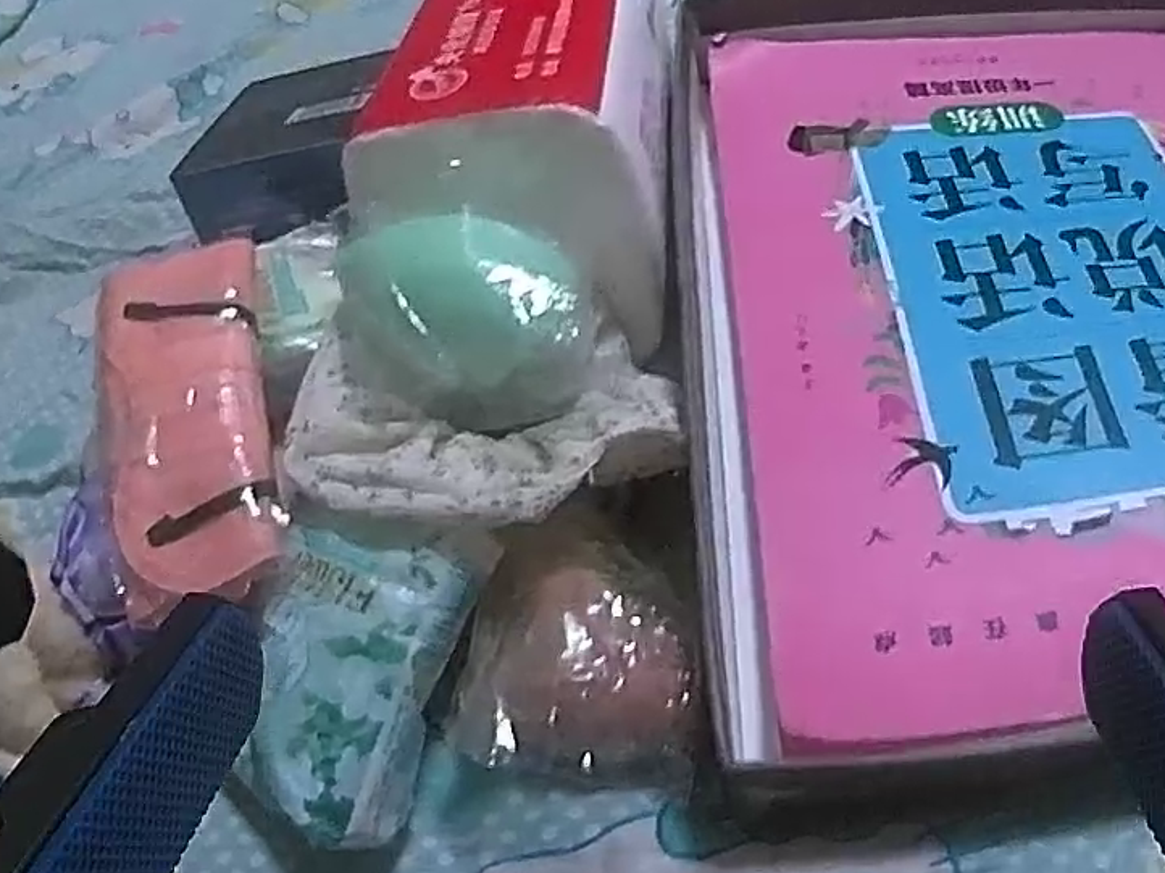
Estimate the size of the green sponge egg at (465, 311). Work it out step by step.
Physical size ≈ 4.9 cm
Edge pixels: (465, 213), (465, 428)
Size in pixels = 428 - 213 = 215 px
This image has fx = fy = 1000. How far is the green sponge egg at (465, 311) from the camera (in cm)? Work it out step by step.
Depth = focal length * physical size / size in pixels = 1000 * 4.9 / 215 = 22.8 cm
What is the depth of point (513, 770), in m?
0.20
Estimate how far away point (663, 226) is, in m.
0.28
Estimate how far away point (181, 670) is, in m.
0.09
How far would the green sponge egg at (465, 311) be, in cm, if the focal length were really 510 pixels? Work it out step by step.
Depth = focal length * physical size / size in pixels = 510 * 4.9 / 215 = 11.6 cm
